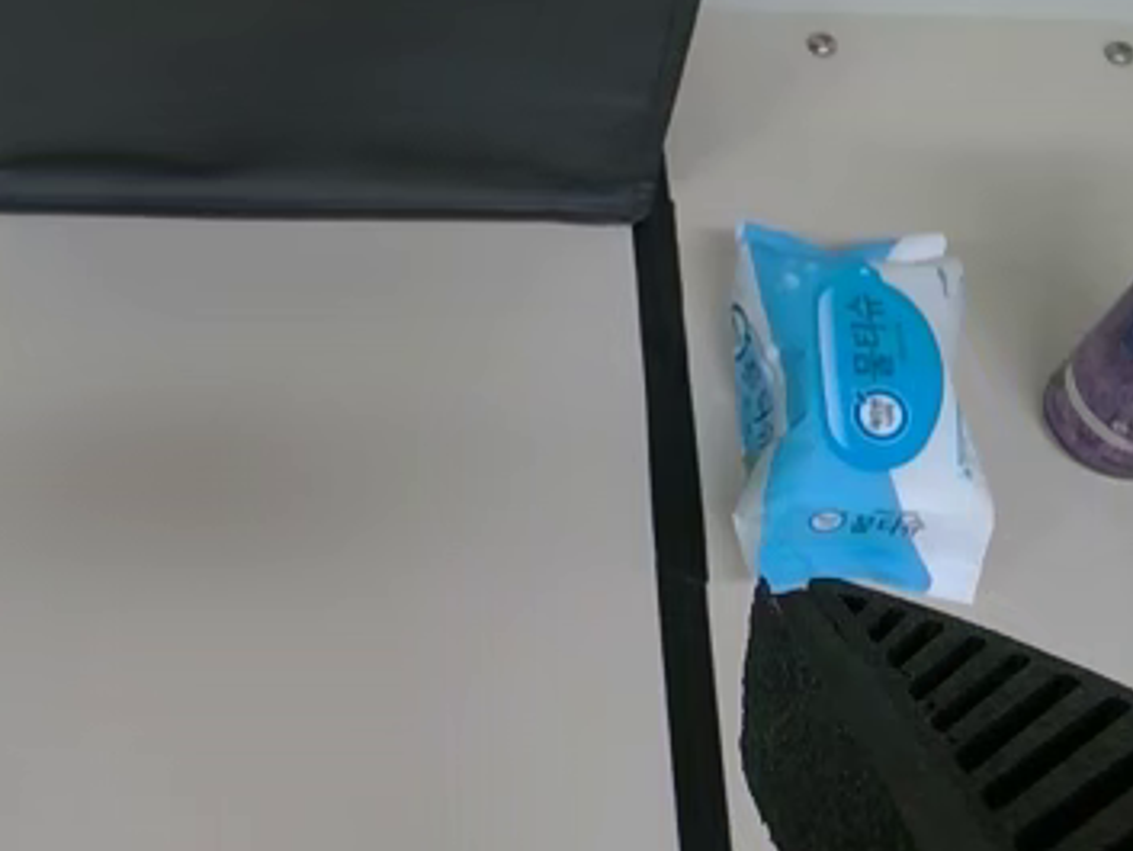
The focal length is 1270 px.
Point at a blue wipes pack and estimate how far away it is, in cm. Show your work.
Position in the image: (868, 489)
Endpoints: (741, 414), (959, 411)
Span in pixels = √((959 - 741)² + (414 - 411)²) = 218 px
Actual span ≈ 7.8 cm
Distance from the camera = focal length · actual span / span in pixels = 1270 · 7.8 / 218 = 45.4 cm
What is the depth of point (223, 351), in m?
0.51
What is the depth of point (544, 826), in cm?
43.4
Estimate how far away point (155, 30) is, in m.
0.46
